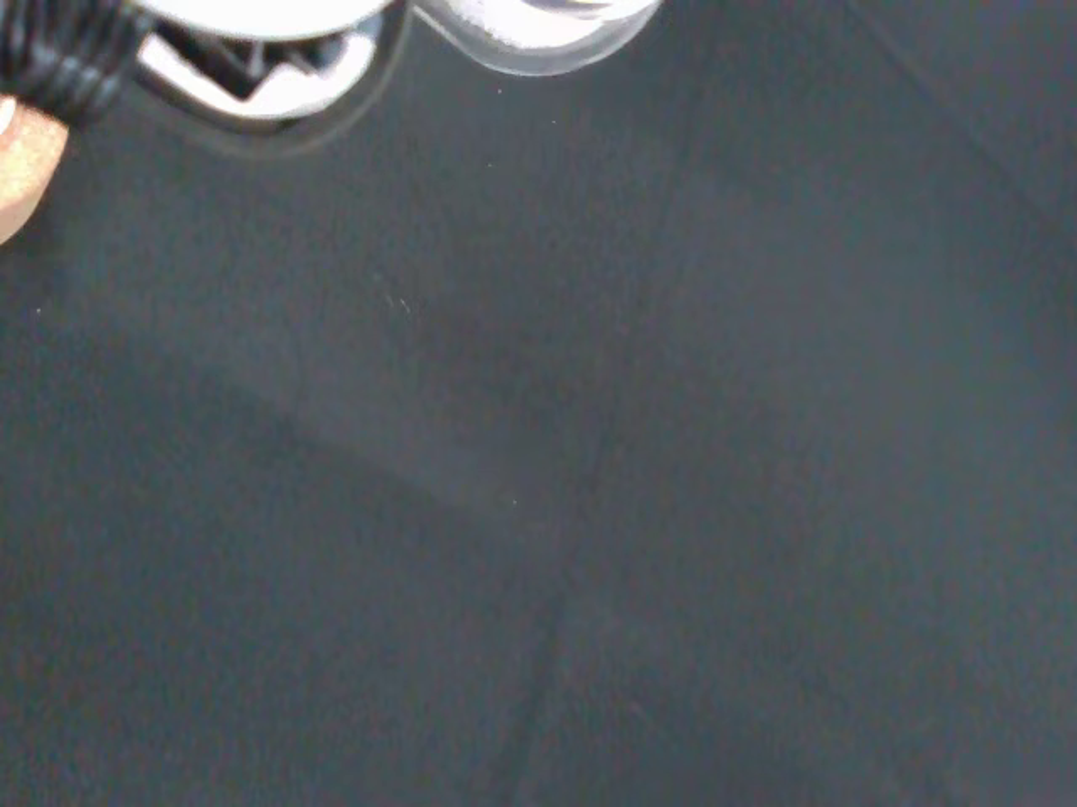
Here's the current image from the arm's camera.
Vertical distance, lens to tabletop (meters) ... 0.29
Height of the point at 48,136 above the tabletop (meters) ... 0.03
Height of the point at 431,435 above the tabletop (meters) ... 0.00
